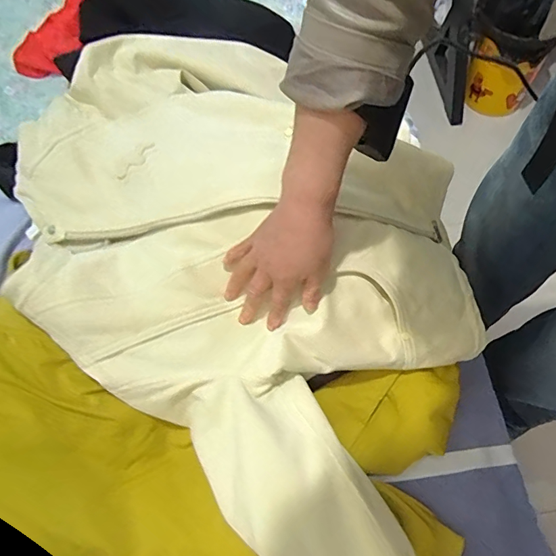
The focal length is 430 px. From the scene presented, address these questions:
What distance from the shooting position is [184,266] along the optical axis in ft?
1.607

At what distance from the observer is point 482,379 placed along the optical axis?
56.1 centimetres

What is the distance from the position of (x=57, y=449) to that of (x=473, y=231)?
59.2 cm

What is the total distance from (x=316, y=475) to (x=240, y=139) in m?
0.397

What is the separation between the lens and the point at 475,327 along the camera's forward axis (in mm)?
492

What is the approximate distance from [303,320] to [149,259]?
179 mm

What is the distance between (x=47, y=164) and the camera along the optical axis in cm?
57.0

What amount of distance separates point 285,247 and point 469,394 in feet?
1.099

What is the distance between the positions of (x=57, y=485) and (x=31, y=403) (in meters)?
0.088

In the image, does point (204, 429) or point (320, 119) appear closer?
point (320, 119)

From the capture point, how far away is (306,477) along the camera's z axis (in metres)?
0.398

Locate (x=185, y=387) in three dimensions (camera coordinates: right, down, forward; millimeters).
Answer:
(-94, 115, 452)

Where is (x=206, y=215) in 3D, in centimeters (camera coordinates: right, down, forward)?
(-7.3, -6.4, 49.3)

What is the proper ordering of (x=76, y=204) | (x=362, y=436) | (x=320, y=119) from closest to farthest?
(x=320, y=119) < (x=362, y=436) < (x=76, y=204)

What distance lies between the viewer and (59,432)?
1.495 ft

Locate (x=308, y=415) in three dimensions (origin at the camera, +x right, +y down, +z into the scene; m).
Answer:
(0.032, 0.144, 0.435)

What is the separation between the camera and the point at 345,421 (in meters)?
0.502

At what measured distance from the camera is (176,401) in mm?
460

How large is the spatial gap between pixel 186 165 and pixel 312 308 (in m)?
0.228

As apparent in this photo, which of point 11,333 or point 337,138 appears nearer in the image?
point 337,138

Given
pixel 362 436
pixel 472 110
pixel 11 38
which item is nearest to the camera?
pixel 362 436

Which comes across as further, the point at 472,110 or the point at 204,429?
the point at 472,110

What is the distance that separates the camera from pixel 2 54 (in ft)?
2.900
